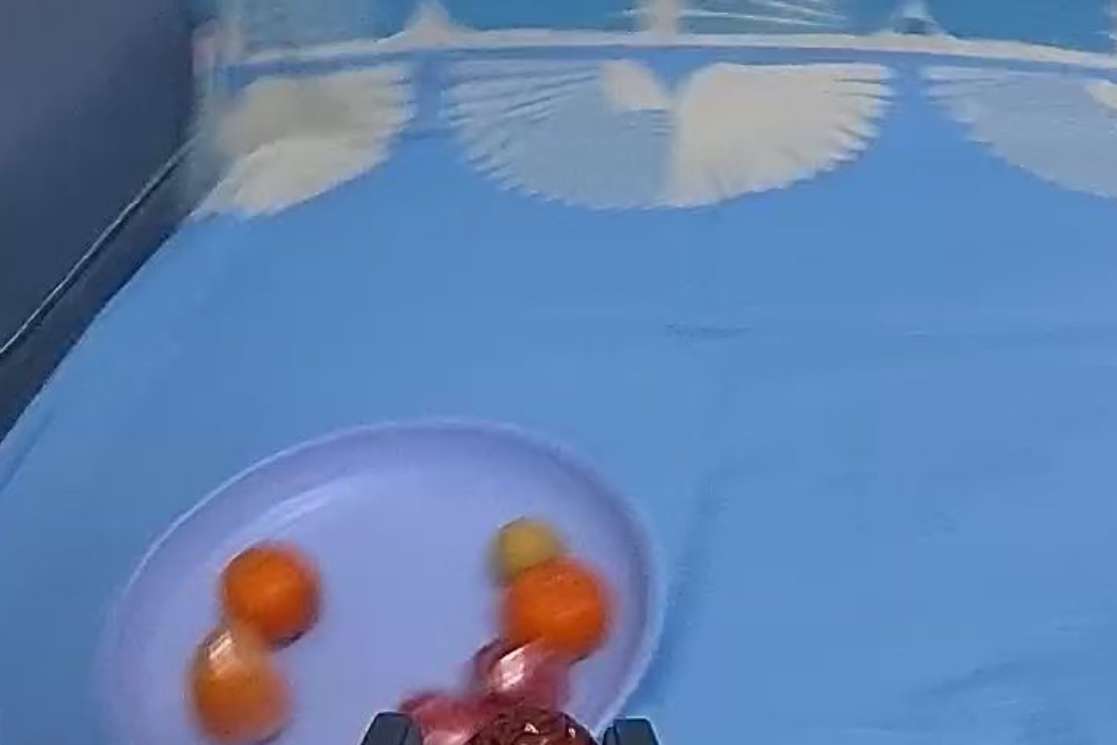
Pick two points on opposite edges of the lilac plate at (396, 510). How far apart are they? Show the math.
True size ≈ 20.7 cm
Edge pixels: (98, 663), (649, 541)
Apparent size = √((649 − 98)² + (663 − 541)²) = 564 px
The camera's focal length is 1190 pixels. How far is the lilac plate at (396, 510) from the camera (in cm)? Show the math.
Depth = focal length × true size ÷ apparent size = 1190 × 20.7 ÷ 564 = 43.7 cm
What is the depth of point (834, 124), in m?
0.666
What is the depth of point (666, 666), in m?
0.409
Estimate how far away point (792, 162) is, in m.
0.651
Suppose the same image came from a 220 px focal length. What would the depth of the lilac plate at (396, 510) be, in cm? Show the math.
Depth = focal length × true size ÷ apparent size = 220 × 20.7 ÷ 564 = 8.1 cm
